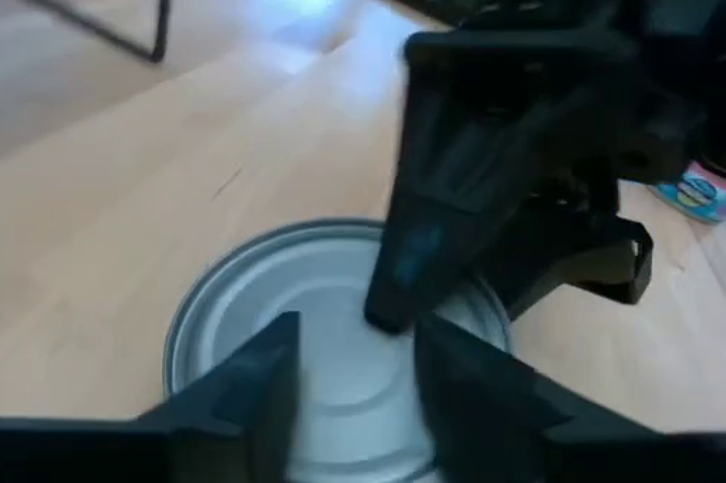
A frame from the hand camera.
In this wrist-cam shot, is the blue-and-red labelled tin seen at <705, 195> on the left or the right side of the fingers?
From what I can see, right.

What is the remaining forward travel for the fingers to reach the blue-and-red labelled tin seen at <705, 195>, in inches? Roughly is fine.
The blue-and-red labelled tin seen at <705, 195> is 11in ahead.

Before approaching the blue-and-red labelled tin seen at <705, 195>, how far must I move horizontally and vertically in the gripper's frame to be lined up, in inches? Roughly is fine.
The alignment correction needed for the blue-and-red labelled tin seen at <705, 195> in the gripper frame is 13in to the right and 1in down.

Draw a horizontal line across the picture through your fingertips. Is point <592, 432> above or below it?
Point <592, 432> appears below the fingertips in the picture.

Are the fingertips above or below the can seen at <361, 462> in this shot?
The fingertips appear above the can seen at <361, 462> in the shot.

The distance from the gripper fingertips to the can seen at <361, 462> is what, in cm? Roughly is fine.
About 3cm.

